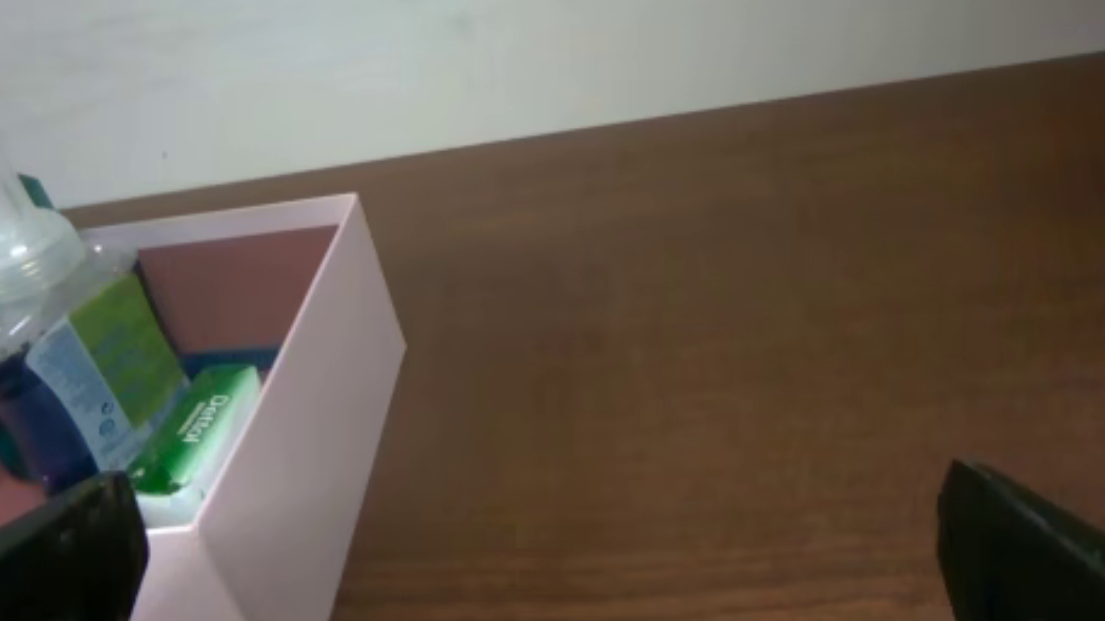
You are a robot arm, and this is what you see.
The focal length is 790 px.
What is the maximum extent of the green soap packet seen at 178,462 (cm)? Format: JSON
=> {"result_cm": 5.3}
